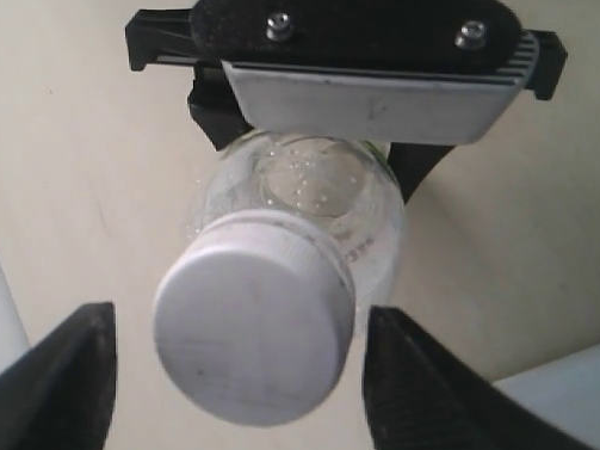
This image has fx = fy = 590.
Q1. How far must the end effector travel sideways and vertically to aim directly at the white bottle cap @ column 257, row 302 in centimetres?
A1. right 0.2 cm, up 1.3 cm

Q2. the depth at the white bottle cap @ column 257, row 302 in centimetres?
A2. 11.2 cm

